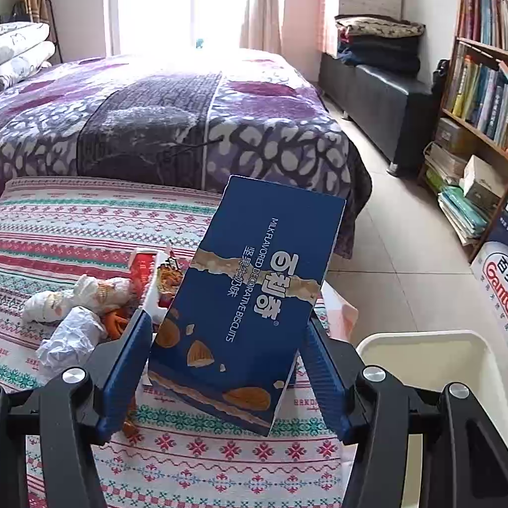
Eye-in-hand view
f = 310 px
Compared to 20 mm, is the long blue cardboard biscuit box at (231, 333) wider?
Yes

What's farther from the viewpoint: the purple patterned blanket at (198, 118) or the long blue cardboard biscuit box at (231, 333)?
It would be the purple patterned blanket.

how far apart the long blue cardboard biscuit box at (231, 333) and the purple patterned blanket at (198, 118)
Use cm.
That's roughly 50.8 cm.

